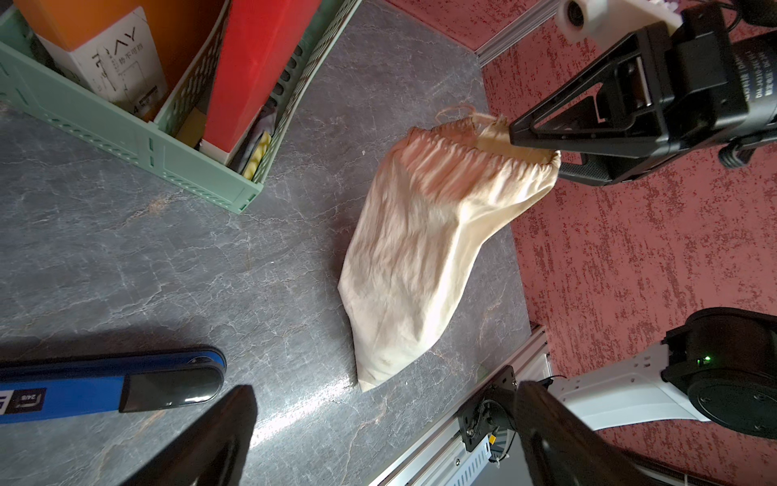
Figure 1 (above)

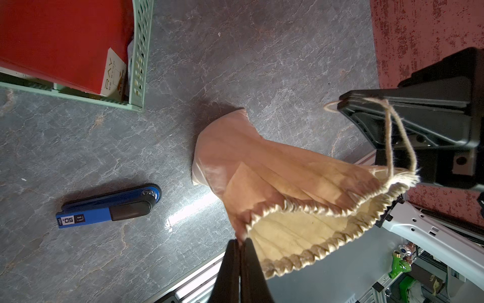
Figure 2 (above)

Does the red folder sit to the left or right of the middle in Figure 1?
left

